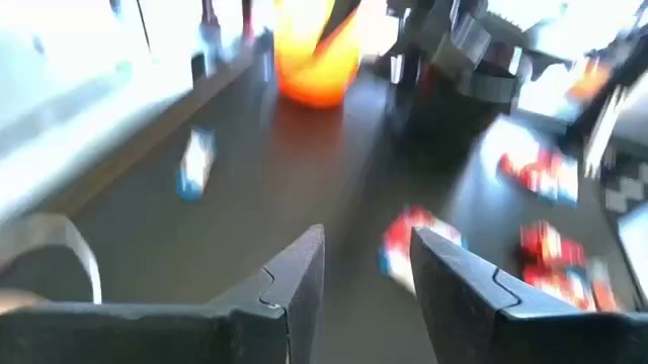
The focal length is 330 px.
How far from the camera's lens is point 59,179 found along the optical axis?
0.413m

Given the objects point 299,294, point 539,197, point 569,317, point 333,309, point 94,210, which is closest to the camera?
point 569,317

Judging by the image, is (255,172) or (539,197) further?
(539,197)

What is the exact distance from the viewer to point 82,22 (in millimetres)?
2354

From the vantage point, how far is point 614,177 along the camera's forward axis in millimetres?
718

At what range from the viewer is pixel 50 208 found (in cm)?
37.9

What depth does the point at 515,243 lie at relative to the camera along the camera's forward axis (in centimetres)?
47.0

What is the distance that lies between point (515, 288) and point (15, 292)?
440 mm

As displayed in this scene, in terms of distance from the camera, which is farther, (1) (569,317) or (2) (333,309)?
(2) (333,309)

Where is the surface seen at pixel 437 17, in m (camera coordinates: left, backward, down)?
(-0.102, -0.300, -0.154)

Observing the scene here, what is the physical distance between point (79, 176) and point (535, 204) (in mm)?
670

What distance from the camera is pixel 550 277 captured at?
1.354 feet

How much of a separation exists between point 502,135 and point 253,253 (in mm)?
555

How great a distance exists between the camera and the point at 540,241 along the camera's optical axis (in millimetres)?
432

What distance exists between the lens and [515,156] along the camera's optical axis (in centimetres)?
60.7

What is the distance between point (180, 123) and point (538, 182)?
61.0 cm

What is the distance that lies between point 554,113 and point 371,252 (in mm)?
607

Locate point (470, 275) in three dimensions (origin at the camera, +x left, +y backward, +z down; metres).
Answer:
(-0.030, -0.069, 0.019)

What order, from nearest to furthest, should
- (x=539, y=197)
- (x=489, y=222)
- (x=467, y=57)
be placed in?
(x=467, y=57), (x=489, y=222), (x=539, y=197)

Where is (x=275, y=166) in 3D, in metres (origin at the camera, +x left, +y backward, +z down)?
(0.078, -0.504, -0.029)

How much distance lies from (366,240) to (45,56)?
2.555 m

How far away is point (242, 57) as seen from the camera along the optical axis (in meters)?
0.706
